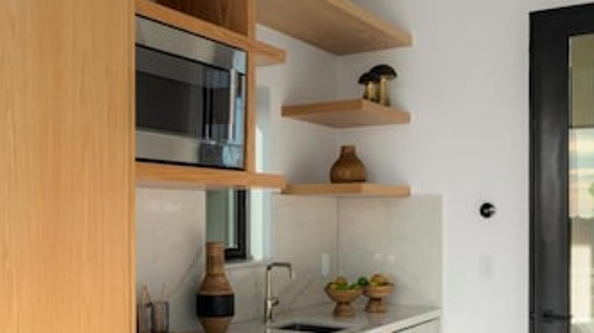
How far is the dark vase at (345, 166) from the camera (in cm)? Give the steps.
Opposite edges: (348, 145), (348, 183)
Physical span ≈ 20.3 cm
Apparent span = 183 - 145 = 38 px
Focal length ≈ 720 px
Distance = focal length · physical span / apparent span = 720 · 20.3 / 38 = 384.6 cm
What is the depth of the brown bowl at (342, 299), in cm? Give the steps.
Opposite edges: (325, 291), (363, 291)
Physical span ≈ 18.3 cm
Apparent span = 363 - 325 = 38 px
Distance = focal length · physical span / apparent span = 720 · 18.3 / 38 = 346.7 cm
